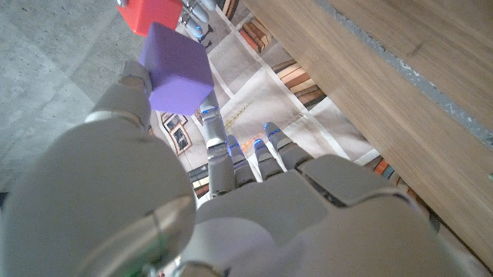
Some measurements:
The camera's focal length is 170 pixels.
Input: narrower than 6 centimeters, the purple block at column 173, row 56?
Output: Yes.
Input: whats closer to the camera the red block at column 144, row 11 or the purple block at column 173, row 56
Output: The purple block sits closer.
